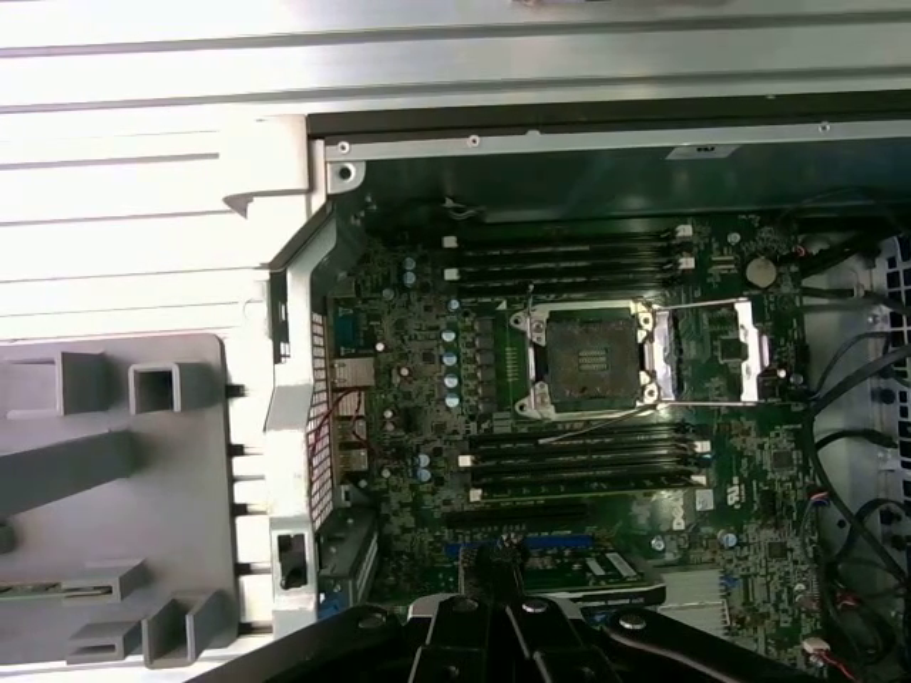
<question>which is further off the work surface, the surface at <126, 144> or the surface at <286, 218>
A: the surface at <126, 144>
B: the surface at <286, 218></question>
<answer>B</answer>
